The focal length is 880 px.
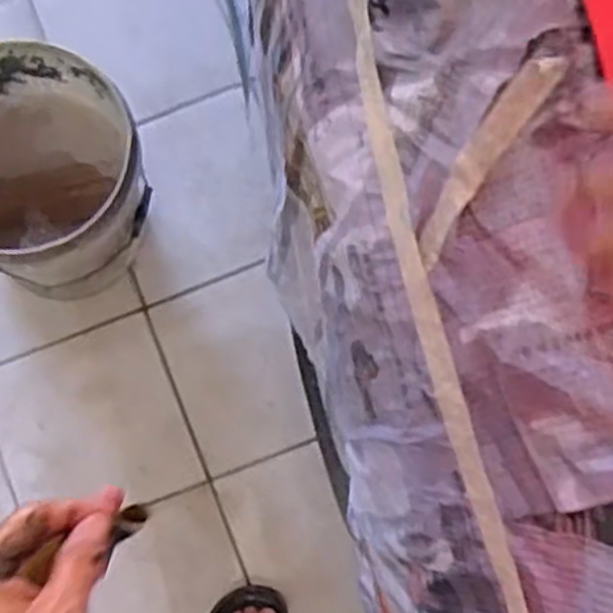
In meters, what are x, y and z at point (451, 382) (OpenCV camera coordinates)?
(0.086, 0.047, 0.541)

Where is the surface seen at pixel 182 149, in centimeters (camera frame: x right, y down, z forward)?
(-20.5, -25.1, 145.6)

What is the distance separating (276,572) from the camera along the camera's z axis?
1.320m

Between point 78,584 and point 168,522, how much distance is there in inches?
35.73

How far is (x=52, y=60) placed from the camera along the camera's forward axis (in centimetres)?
122.5

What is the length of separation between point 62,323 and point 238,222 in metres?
0.322

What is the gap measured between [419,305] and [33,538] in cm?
26.3

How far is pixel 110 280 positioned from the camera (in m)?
1.390

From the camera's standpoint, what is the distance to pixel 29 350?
137.1cm

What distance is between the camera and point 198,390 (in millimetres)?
1368

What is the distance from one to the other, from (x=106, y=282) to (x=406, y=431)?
2.931 feet

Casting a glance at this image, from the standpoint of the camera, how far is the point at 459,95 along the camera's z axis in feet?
1.677

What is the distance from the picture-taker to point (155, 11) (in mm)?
1510

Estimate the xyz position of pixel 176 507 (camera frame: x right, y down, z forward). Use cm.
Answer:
(-20.2, 31.2, 132.6)

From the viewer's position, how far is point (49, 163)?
1.181 m

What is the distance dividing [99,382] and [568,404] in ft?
3.309

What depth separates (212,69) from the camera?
1.465 metres
